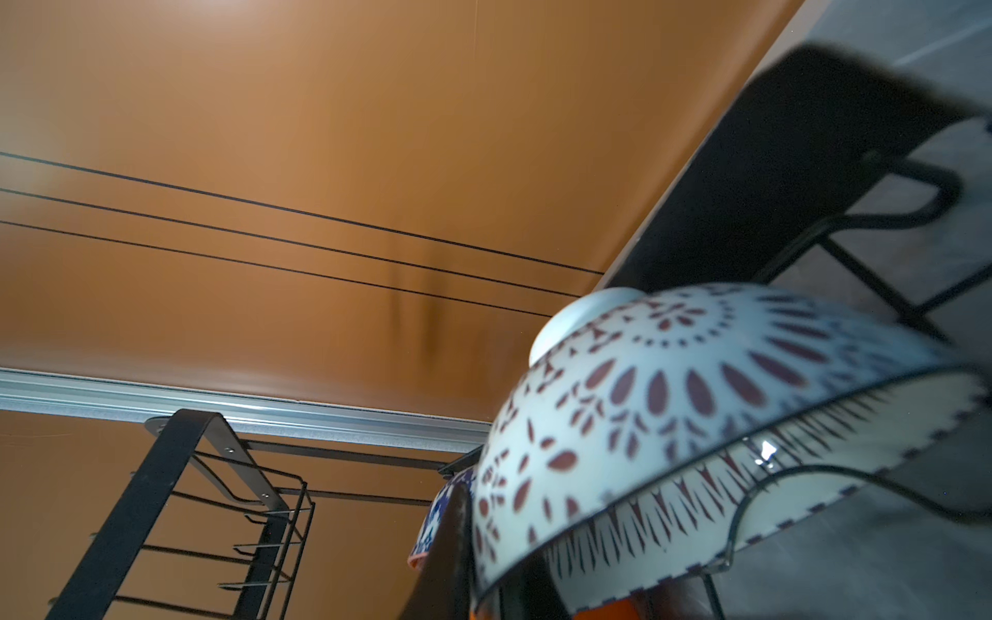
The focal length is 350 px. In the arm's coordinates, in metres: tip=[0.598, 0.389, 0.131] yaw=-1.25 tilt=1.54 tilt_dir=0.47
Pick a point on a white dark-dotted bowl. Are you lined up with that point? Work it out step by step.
White dark-dotted bowl: pixel (718, 384)
Where the gripper would land if it went straight down: (754, 528)
Gap right in the image ≈ 0.063 m, after correcting for the viewing angle (in raw pixels, the point is left of the landing spot)
Gap up in the image ≈ -0.013 m, after correcting for the viewing angle (in raw pixels, the point is above the landing spot)
Image right, in the arm's axes = (cos(yaw), sin(yaw)) = (cos(-1.25), sin(-1.25)) = (0.315, -0.949)
Image up, in the arm's axes = (-sin(yaw), cos(yaw)) = (0.949, 0.315)
Move = gap right × image right + gap up × image up = 0.063 × (0.315, -0.949) + (-0.013) × (0.949, 0.315) = (0.008, -0.064) m
Target = tip + move = (0.598, 0.389) + (0.008, -0.064) = (0.606, 0.325) m
Length of the move = √(0.008² + (-0.064)²) = 0.064 m
Lined up (within 0.02 m)? 0.064 ≥ 0.02, so no
